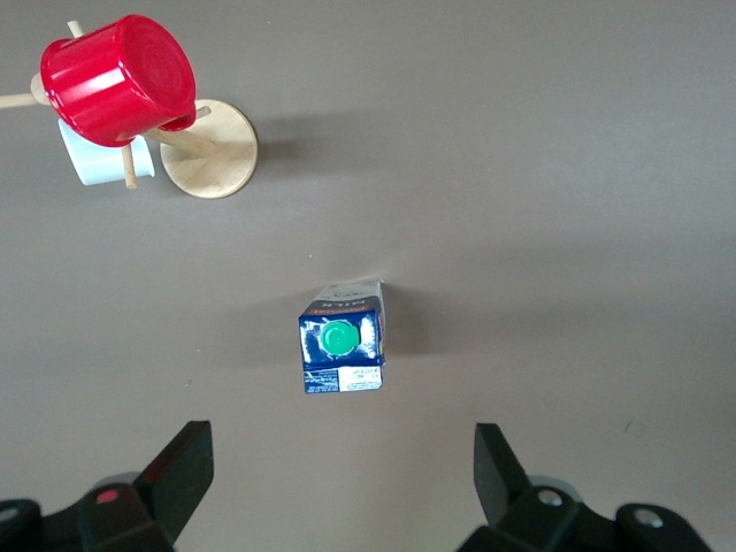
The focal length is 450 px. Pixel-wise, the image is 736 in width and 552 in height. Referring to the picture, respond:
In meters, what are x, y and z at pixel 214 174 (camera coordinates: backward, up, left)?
(-0.580, 0.139, 0.205)

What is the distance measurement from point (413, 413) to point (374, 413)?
0.182 ft

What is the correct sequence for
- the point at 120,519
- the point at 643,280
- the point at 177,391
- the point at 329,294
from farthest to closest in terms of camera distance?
1. the point at 177,391
2. the point at 643,280
3. the point at 329,294
4. the point at 120,519

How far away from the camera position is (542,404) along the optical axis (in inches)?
24.55

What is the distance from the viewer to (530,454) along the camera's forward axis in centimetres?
63.5

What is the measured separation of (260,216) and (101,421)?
0.38 m

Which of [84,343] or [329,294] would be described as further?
[84,343]

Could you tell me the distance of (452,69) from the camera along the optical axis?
22.14 inches

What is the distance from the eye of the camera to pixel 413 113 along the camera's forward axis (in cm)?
57.1

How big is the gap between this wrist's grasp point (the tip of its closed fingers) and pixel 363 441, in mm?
504

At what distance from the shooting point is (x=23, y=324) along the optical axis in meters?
0.63

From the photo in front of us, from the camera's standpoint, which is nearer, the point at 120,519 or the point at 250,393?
the point at 120,519

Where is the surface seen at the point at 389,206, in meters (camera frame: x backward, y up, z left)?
(-0.590, 0.098, -0.023)

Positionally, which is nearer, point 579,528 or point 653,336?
point 579,528

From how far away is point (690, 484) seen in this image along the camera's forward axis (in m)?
0.64

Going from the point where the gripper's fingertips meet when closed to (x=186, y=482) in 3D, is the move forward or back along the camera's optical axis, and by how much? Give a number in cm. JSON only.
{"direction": "back", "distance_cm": 3.4}

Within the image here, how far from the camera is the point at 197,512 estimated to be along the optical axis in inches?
26.15

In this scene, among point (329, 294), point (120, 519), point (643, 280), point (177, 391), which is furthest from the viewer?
point (177, 391)

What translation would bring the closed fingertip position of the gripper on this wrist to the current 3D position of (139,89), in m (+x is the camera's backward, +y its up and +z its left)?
(-0.124, 0.188, 0.141)

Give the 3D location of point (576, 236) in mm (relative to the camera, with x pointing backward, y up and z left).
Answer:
(-588, 59, -272)

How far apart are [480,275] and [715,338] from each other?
336mm

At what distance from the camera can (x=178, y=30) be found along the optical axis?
56.2 centimetres

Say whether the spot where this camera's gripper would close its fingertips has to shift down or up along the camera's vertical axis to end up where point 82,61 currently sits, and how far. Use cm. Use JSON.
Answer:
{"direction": "up", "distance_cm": 20.3}

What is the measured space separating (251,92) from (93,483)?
611 millimetres

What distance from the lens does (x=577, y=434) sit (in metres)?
0.63

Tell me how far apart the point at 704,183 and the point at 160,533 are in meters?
0.70

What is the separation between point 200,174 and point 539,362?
20.59 inches
